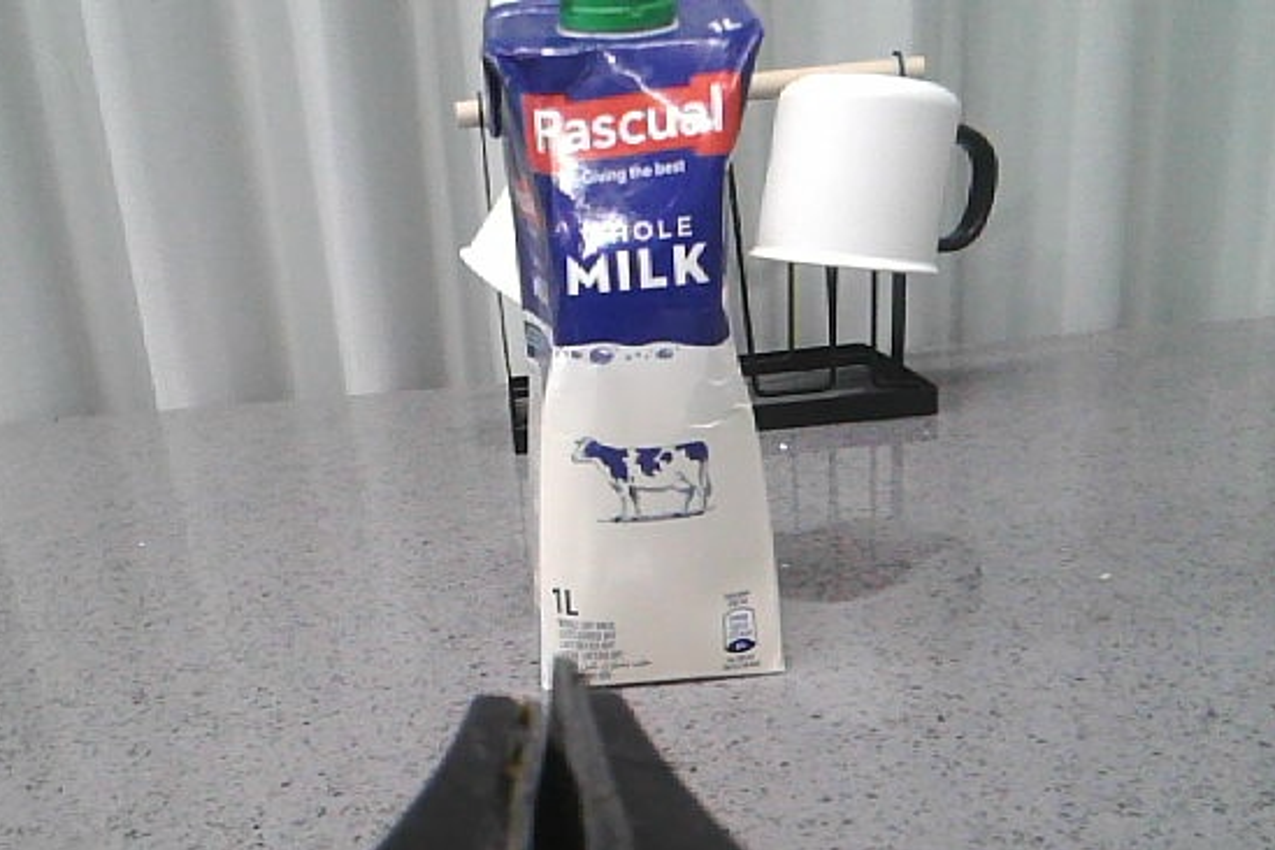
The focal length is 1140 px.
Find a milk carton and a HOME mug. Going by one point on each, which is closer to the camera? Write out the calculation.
Milk carton: at (658, 586), depth ≈ 33.8 cm
HOME mug: at (858, 161), depth ≈ 54.1 cm
Depths: 33.8 < 54.1
Closer to the camera: milk carton
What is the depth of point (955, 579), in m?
0.415
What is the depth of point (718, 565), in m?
0.337
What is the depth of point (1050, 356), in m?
0.731
